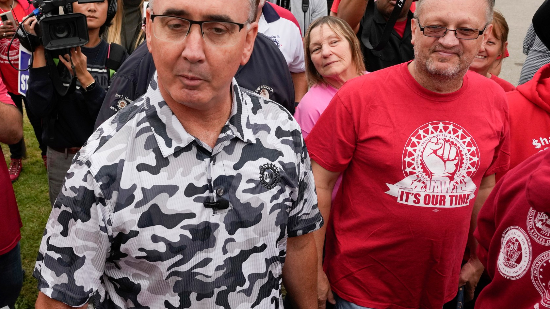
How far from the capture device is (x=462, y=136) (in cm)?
229

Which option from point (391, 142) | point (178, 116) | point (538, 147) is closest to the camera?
point (178, 116)

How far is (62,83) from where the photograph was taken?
298cm

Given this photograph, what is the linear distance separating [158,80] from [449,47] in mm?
1296

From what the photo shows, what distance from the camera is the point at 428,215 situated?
88.6 inches

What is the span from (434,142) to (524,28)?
10773mm

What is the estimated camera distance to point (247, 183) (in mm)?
1579

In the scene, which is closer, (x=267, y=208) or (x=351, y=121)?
(x=267, y=208)

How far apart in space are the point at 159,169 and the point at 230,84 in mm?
352

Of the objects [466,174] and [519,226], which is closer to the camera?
[519,226]

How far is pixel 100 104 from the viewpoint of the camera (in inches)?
123

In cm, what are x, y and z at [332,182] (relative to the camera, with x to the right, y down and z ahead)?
(26, 13, 241)

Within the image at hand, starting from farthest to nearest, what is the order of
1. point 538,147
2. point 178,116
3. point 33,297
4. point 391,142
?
point 33,297
point 538,147
point 391,142
point 178,116

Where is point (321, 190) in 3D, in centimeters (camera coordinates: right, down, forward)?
(21, 16, 236)

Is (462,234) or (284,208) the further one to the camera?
(462,234)

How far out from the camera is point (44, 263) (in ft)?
4.66

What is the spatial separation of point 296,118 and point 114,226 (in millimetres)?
1656

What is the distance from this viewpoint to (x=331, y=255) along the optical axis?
2492mm

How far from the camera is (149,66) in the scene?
8.06ft

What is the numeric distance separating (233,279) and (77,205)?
1.67ft

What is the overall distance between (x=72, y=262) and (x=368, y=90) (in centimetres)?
144

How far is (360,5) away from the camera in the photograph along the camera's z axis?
3.64 metres

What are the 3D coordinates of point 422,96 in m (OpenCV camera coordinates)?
(0.63, -0.25, 2.30)
